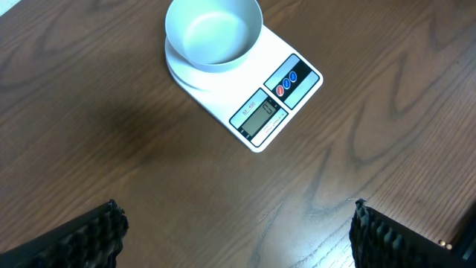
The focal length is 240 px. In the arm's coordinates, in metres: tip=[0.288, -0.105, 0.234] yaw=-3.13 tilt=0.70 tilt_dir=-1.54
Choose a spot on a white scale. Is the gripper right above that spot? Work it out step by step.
White scale: at (253, 96)
Where the gripper would land: (241, 202)
Error right in the picture ≈ 0.018 m
Error up in the picture ≈ 0.145 m
Picture right, in the arm's axes = (cos(yaw), sin(yaw)) = (cos(-3.13), sin(-3.13)) = (-1.000, -0.012)
Picture up, in the arm's axes = (-sin(yaw), cos(yaw)) = (0.012, -1.000)
Move = error right × picture right + error up × picture up = 0.018 × (-1.000, -0.012) + 0.145 × (0.012, -1.000) = (-0.016, -0.145) m
Target = tip + move = (0.288, -0.105) + (-0.016, -0.145) = (0.272, -0.250) m
Length of the move = √((-0.016)² + (-0.145)²) = 0.146 m
Lined up (within 0.02 m)? 0.146 ≥ 0.02, so no
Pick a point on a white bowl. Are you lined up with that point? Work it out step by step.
White bowl: at (213, 27)
Where the gripper would land: (241, 202)
Error right in the picture ≈ -0.039 m
Error up in the picture ≈ 0.239 m
Picture right, in the arm's axes = (cos(yaw), sin(yaw)) = (cos(-3.13), sin(-3.13)) = (-1.000, -0.012)
Picture up, in the arm's axes = (-sin(yaw), cos(yaw)) = (0.012, -1.000)
Move = error right × picture right + error up × picture up = -0.039 × (-1.000, -0.012) + 0.239 × (0.012, -1.000) = (0.042, -0.239) m
Target = tip + move = (0.288, -0.105) + (0.042, -0.239) = (0.330, -0.344) m
Length of the move = √(0.042² + (-0.239)²) = 0.243 m
Lined up (within 0.02 m)? 0.243 ≥ 0.02, so no
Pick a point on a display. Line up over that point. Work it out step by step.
Display: at (265, 112)
Where the gripper would land: (241, 202)
Error right in the picture ≈ 0.033 m
Error up in the picture ≈ 0.124 m
Picture right, in the arm's axes = (cos(yaw), sin(yaw)) = (cos(-3.13), sin(-3.13)) = (-1.000, -0.012)
Picture up, in the arm's axes = (-sin(yaw), cos(yaw)) = (0.012, -1.000)
Move = error right × picture right + error up × picture up = 0.033 × (-1.000, -0.012) + 0.124 × (0.012, -1.000) = (-0.032, -0.124) m
Target = tip + move = (0.288, -0.105) + (-0.032, -0.124) = (0.256, -0.229) m
Length of the move = √((-0.032)² + (-0.124)²) = 0.128 m
Lined up before moving (within 0.02 m)? 0.128 ≥ 0.02, so no
